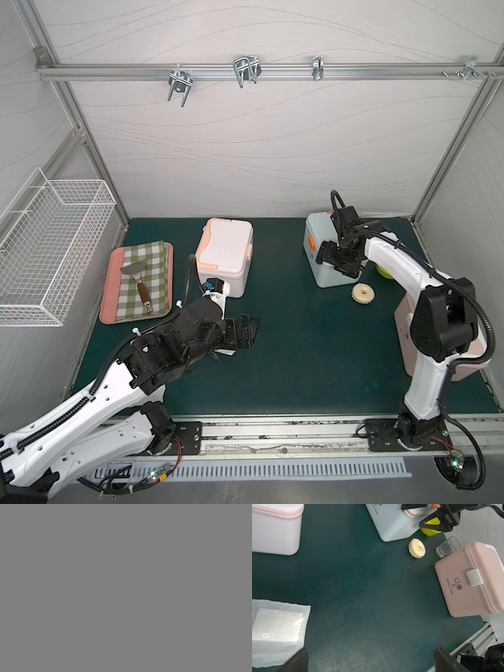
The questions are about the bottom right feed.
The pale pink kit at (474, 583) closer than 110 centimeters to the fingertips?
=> Yes
